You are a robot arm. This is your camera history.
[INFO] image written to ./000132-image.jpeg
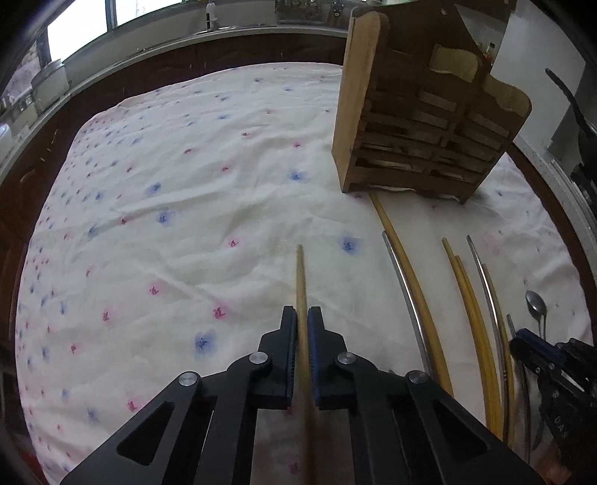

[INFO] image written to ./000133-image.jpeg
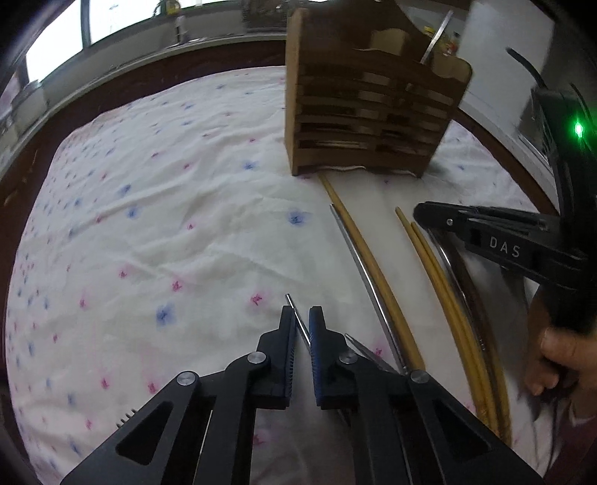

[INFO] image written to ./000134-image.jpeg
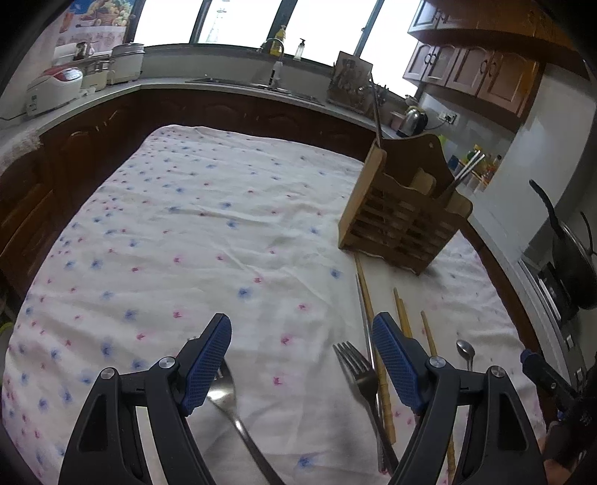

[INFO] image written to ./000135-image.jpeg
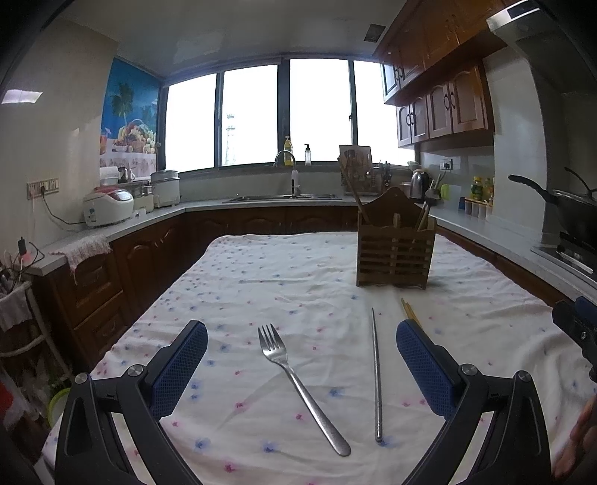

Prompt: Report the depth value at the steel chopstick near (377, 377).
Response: 8.4in

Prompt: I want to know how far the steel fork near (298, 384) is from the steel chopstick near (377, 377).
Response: 3.3in

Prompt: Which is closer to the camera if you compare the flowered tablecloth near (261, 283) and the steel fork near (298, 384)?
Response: The steel fork

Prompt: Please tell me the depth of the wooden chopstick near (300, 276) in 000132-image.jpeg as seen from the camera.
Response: 5.0in

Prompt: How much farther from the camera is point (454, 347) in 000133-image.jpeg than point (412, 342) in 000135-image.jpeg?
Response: 1.1in

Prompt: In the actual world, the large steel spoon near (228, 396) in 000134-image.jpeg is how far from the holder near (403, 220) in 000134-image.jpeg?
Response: 10.5in

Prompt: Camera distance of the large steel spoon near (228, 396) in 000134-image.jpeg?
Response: 5.6in

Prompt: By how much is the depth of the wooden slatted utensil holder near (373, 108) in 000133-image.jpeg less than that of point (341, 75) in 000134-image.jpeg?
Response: 40.8in

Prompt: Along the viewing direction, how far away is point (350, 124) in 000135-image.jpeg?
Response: 74.8in

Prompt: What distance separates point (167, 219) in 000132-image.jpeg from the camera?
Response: 5.5in

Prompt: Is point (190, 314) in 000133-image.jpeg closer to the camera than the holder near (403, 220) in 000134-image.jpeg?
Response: Yes

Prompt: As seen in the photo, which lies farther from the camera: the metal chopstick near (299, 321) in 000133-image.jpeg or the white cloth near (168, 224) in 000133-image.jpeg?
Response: The white cloth

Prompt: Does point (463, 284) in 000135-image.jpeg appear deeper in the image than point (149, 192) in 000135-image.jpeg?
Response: No

